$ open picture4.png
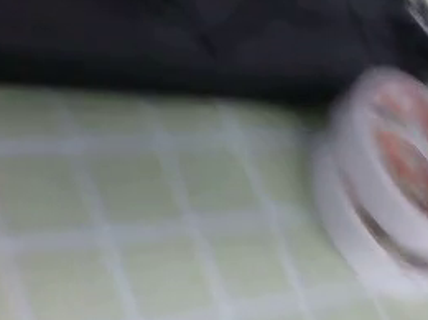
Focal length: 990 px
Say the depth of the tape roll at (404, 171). around 51.3 cm
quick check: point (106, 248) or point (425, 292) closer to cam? point (106, 248)
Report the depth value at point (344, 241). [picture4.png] around 47.6 cm
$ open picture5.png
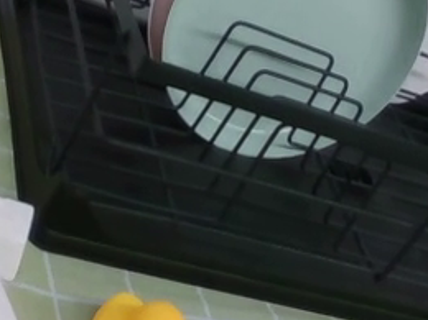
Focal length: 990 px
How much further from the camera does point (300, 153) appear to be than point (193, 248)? around 17.0 cm
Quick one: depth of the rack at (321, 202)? around 72.1 cm
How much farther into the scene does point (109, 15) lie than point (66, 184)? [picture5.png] around 24.5 cm
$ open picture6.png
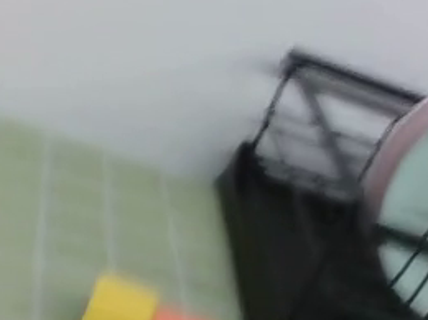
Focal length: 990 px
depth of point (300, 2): around 78.1 cm
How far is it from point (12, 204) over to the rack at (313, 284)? around 21.3 cm
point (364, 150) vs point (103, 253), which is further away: point (364, 150)
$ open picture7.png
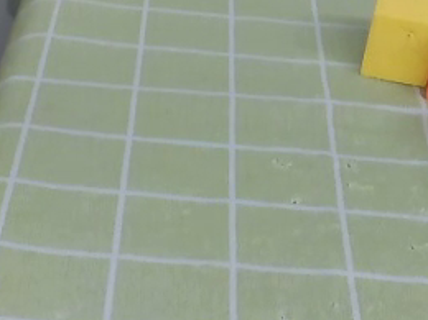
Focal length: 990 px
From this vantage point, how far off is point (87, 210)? around 42.2 cm
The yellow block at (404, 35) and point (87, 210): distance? around 19.6 cm
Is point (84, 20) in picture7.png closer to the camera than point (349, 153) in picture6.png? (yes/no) yes
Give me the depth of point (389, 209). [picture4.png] around 46.8 cm
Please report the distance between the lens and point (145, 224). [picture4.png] around 41.3 cm
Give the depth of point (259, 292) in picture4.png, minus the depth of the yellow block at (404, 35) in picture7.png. -8.0 cm
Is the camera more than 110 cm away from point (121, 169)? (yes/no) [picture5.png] no
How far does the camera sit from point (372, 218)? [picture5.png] around 74.8 cm
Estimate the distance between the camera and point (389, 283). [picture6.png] around 70.4 cm
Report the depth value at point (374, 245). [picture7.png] around 42.4 cm
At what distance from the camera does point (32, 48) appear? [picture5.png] around 68.2 cm
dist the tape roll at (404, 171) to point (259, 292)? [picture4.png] around 12.2 cm
